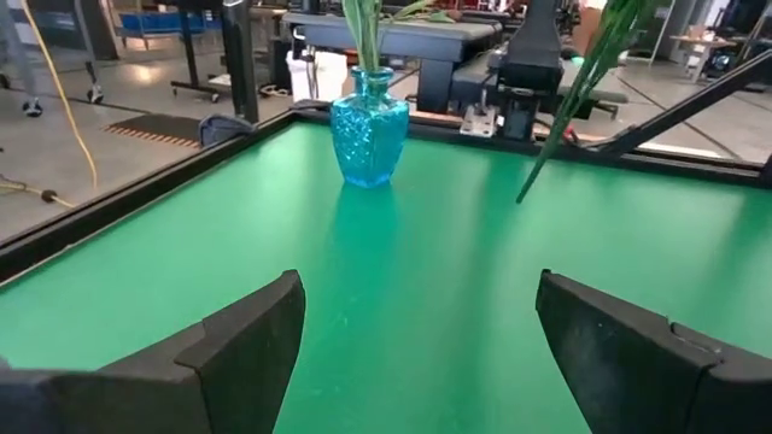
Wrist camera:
(1) How far must the jaws travel forward to reach the level of the teal vase at pixel (370, 116)? In centimetres, please. Round it. Just the number.
Solution: 31
(2) From the wrist camera view, is the teal vase at pixel (370, 116) on the gripper's left side? Answer yes or no.
Solution: yes
(3) up/down in my cam frame to face the teal vase at pixel (370, 116)
Solution: up
